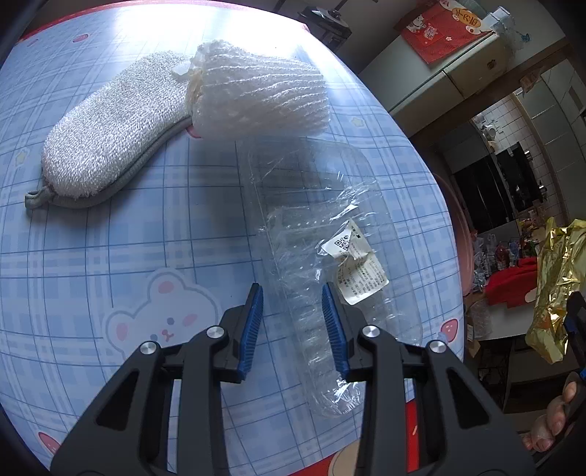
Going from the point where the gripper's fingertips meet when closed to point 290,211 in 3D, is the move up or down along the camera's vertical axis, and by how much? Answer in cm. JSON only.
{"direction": "up", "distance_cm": 5.2}

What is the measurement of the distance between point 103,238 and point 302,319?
13.1 centimetres

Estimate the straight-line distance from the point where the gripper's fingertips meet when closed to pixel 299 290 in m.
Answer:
0.013

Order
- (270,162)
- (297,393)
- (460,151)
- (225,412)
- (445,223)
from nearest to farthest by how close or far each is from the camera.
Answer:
1. (225,412)
2. (297,393)
3. (270,162)
4. (445,223)
5. (460,151)

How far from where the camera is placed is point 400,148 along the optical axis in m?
0.223

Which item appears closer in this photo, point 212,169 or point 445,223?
point 212,169

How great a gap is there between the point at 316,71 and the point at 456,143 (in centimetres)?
320.5

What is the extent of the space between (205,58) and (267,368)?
0.571 ft

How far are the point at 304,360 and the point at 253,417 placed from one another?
0.050 meters

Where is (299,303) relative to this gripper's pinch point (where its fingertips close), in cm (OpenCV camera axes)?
(0.4, 0.9, 0.9)

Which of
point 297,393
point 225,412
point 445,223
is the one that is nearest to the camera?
point 225,412

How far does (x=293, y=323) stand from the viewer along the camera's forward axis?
0.133 meters

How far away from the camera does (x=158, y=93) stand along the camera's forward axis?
112mm

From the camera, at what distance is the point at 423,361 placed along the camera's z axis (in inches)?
2.51

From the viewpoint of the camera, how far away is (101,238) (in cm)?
9.3

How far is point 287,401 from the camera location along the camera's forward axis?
0.375 feet

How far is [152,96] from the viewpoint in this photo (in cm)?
10.9

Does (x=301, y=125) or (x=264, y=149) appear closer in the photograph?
(x=301, y=125)

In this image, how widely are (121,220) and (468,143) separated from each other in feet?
10.979

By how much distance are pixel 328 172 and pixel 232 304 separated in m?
0.132

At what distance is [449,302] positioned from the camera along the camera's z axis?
0.179 metres

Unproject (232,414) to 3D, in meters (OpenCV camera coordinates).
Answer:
(-0.036, 0.104, 0.097)

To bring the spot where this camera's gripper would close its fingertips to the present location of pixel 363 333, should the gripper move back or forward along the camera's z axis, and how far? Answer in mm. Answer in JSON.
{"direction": "back", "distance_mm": 53}

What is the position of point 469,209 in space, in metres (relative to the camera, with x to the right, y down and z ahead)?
(2.378, -0.341, 2.353)

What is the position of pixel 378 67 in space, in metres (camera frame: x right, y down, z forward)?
(0.583, -1.150, 1.151)

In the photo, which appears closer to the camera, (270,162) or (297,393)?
(297,393)

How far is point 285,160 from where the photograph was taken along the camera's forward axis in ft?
0.561
